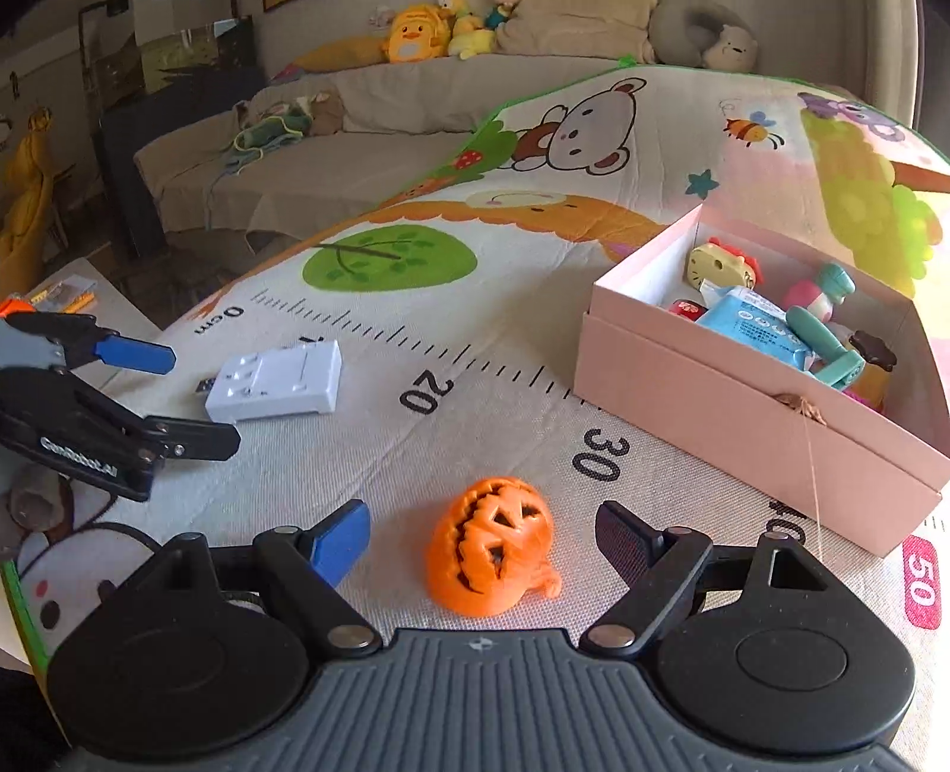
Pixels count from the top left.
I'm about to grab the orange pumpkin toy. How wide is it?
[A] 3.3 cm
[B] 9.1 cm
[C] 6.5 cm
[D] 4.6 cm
D
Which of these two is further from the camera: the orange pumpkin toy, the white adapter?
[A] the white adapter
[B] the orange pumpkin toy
A
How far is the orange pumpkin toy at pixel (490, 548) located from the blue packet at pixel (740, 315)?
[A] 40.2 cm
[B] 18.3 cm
B
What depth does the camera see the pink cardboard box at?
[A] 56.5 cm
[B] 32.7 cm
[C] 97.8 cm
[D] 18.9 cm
D
